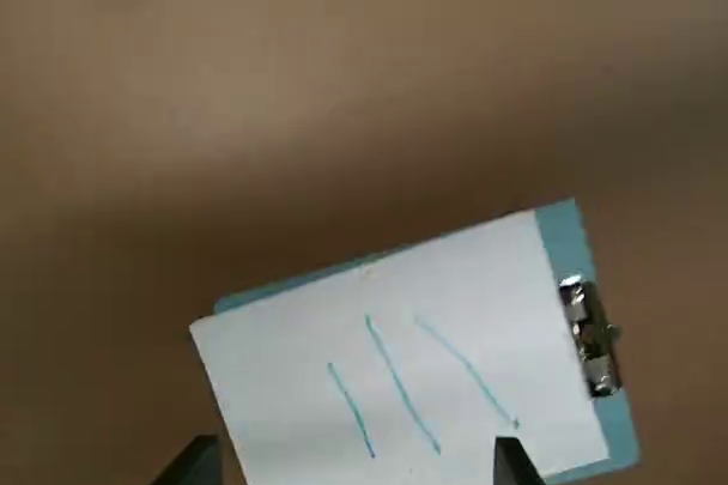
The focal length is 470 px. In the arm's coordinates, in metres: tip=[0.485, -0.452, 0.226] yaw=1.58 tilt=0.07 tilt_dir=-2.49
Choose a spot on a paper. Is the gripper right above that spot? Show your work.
Paper: pixel (368, 382)
Where the gripper would land: (392, 335)
Offset right in the picture ≈ -0.020 m
Offset up in the picture ≈ -0.040 m
Picture right, in the arm's axes = (cos(yaw), sin(yaw)) = (cos(1.58), sin(1.58)) = (-0.009, 1.000)
Picture up, in the arm's axes = (-sin(yaw), cos(yaw)) = (-1.000, -0.009)
Move = offset right × picture right + offset up × picture up = -0.020 × (-0.009, 1.000) + (-0.040) × (-1.000, -0.009) = (0.040, -0.020) m
Target = tip + move = (0.485, -0.452) + (0.040, -0.020) = (0.525, -0.472) m
Distance to move = √(0.040² + (-0.020)²) = 0.045 m
Lined up (within 0.02 m)? 0.045 ≥ 0.02, so no
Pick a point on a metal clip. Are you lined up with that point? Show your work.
Metal clip: pixel (594, 334)
Where the gripper would land: (392, 335)
Offset right in the picture ≈ 0.162 m
Offset up in the picture ≈ 0.003 m
Picture right, in the arm's axes = (cos(yaw), sin(yaw)) = (cos(1.58), sin(1.58)) = (-0.009, 1.000)
Picture up, in the arm's axes = (-sin(yaw), cos(yaw)) = (-1.000, -0.009)
Move = offset right × picture right + offset up × picture up = 0.162 × (-0.009, 1.000) + 0.003 × (-1.000, -0.009) = (-0.004, 0.162) m
Target = tip + move = (0.485, -0.452) + (-0.004, 0.162) = (0.481, -0.290) m
Distance to move = √((-0.004)² + 0.162²) = 0.162 m
Lined up (within 0.02 m)? 0.162 ≥ 0.02, so no
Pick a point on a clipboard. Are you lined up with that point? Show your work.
Clipboard: pixel (559, 223)
Where the gripper would land: (392, 335)
Offset right in the picture ≈ 0.135 m
Offset up in the picture ≈ 0.091 m
Picture right, in the arm's axes = (cos(yaw), sin(yaw)) = (cos(1.58), sin(1.58)) = (-0.009, 1.000)
Picture up, in the arm's axes = (-sin(yaw), cos(yaw)) = (-1.000, -0.009)
Move = offset right × picture right + offset up × picture up = 0.135 × (-0.009, 1.000) + 0.091 × (-1.000, -0.009) = (-0.092, 0.134) m
Target = tip + move = (0.485, -0.452) + (-0.092, 0.134) = (0.393, -0.318) m
Distance to move = √((-0.092)² + 0.134²) = 0.163 m
Lined up (within 0.02 m)? 0.163 ≥ 0.02, so no
